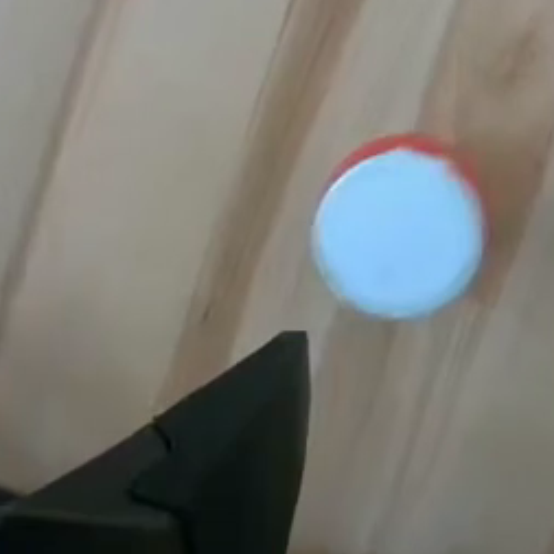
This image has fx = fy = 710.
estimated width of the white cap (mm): 27
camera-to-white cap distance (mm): 112
